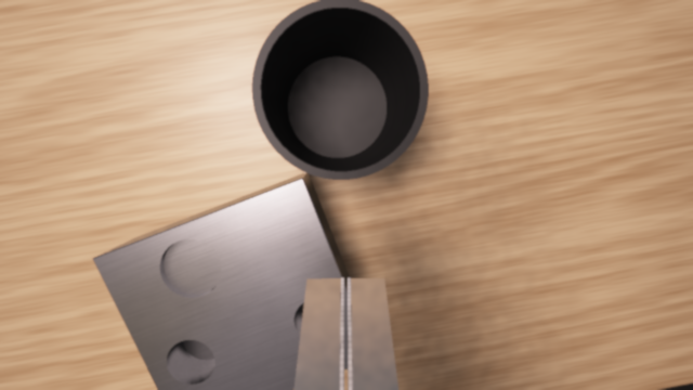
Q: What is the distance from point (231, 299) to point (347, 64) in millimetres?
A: 146
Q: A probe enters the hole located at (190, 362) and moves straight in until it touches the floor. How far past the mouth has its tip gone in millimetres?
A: 23
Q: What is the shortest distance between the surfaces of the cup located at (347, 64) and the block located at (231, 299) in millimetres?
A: 7
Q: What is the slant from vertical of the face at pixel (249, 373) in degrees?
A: 90
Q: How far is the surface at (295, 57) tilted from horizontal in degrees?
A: 87
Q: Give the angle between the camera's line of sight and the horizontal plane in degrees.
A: 82
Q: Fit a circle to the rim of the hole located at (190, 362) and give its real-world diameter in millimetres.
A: 26
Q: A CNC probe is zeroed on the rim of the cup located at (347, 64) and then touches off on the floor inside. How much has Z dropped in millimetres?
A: 71
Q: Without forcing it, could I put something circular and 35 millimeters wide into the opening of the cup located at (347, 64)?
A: Yes.
